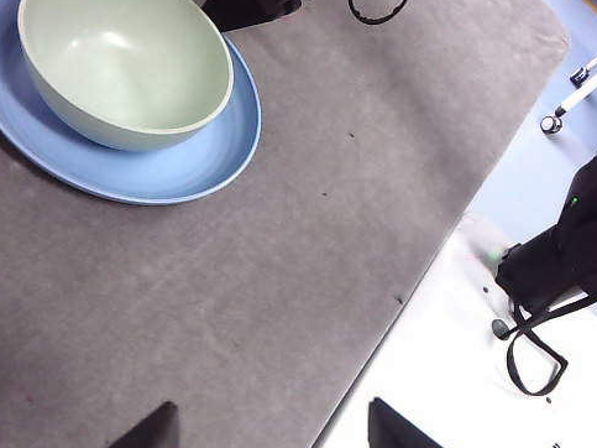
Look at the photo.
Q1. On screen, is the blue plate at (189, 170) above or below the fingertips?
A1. In the 2D image, the blue plate at (189, 170) is above the fingertips.

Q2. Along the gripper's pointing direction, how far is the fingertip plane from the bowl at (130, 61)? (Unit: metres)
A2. The remaining forward travel before the fingers are even with the bowl at (130, 61) is 0.355 metres.

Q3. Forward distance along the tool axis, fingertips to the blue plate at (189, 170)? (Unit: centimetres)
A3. The forward distance from the fingertips along the gripper's axis to the blue plate at (189, 170) is 30.6 centimetres.

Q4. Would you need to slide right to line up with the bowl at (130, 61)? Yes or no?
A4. No

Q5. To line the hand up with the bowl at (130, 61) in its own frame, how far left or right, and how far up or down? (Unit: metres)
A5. To line the gripper up with the bowl at (130, 61) in its own frame, it should move 0.111 metres to the left and 0.078 metres up.

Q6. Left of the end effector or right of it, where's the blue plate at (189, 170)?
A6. Relative to the gripper, the blue plate at (189, 170) is on the left.

